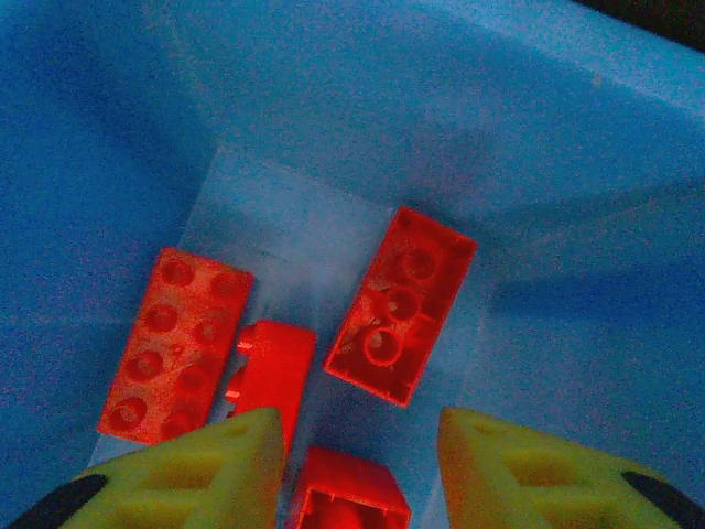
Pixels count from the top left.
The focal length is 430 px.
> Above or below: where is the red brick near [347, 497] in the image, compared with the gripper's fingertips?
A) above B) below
B)
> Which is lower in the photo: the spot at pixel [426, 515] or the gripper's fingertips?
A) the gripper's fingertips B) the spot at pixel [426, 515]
B)
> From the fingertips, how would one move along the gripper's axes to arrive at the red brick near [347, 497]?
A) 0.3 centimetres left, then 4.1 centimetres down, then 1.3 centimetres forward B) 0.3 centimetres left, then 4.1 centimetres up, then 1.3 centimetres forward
A)
